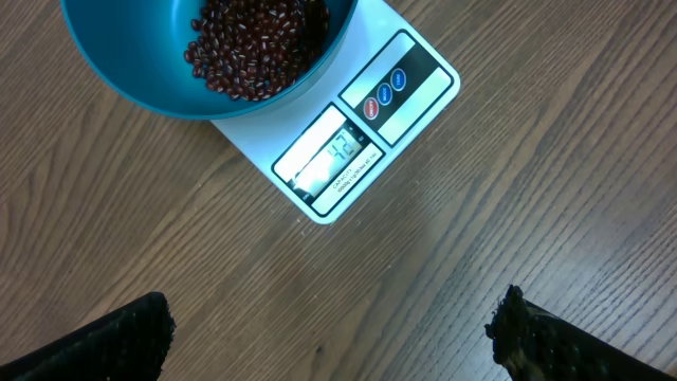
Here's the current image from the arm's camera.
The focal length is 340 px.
Move the jaws to point at the bowl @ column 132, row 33: how far each way, in millimetres? A rough figure will do.
left 136 millimetres; up 67 millimetres
how far from the white scale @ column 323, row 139 are the gripper tips right now
I need it in millimetres. A rough figure will do.
175 millimetres
What's the straight-line gap from fingertip to the display @ column 342, row 148, in millimetres? A rough figure will do.
172 millimetres
How far must the jaws travel forward to reach the level of the bowl, in millimetres? A rough figure will do.
175 millimetres
